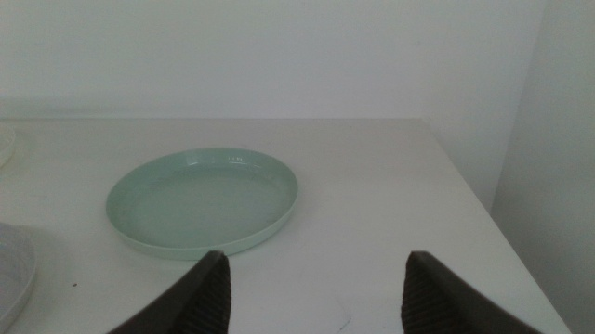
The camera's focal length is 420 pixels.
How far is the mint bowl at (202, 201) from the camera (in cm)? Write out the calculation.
True size ≈ 18.6 cm
Edges: (107, 216), (298, 189)
Size in pixels = sqrt((298 - 107)^2 + (216 - 189)^2) = 193 px
Distance = focal length * true size / size in pixels = 420 * 18.6 / 193 = 40.5 cm
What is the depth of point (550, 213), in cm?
55.5
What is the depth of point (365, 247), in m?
0.385
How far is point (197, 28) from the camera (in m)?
0.581
